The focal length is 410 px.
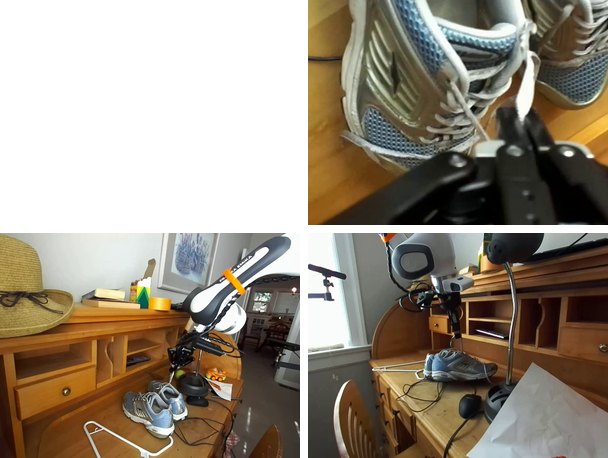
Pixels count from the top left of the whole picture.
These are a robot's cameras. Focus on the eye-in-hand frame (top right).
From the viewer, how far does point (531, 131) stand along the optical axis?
0.147 meters

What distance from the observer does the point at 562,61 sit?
0.317 meters

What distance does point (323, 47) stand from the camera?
12.47 inches

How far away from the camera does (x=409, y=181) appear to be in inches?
4.38

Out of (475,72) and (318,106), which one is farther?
(318,106)

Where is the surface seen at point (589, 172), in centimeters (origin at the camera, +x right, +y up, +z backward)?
(3.7, -1.7, -11.6)

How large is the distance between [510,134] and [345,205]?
0.318 metres

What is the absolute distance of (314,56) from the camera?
1.044 feet

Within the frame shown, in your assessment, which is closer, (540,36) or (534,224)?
(534,224)

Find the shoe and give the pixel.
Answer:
(385, 73)

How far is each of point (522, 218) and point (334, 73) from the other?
273mm

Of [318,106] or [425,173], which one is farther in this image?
[318,106]

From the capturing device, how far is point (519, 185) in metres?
0.104

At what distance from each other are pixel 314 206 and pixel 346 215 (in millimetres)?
338

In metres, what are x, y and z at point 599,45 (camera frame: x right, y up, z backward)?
(0.108, 0.052, -0.312)

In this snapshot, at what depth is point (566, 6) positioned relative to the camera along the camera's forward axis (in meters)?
0.245

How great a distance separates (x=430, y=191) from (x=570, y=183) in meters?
0.037

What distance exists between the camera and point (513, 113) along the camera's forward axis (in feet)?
0.528
